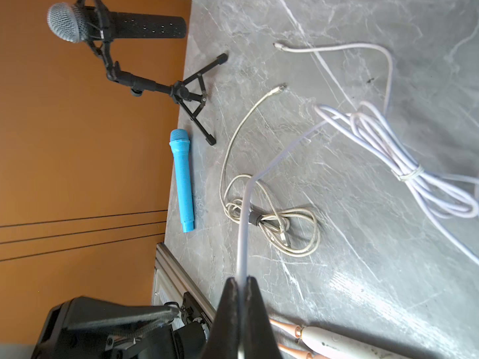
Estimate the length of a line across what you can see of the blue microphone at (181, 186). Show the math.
Actual span ≈ 23.3 cm
Edge pixels: (178, 129), (184, 232)
Apparent span = √((184 - 178)² + (232 - 129)²) = 103 px
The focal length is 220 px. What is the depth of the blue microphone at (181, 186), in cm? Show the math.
Depth = focal length × actual span / apparent span = 220 × 23.3 / 103 = 49.8 cm
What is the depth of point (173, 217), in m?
0.628
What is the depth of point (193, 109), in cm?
55.5
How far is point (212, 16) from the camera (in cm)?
51.5
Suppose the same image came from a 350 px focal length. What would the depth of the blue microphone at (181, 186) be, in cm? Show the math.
Depth = focal length × actual span / apparent span = 350 × 23.3 / 103 = 79.2 cm
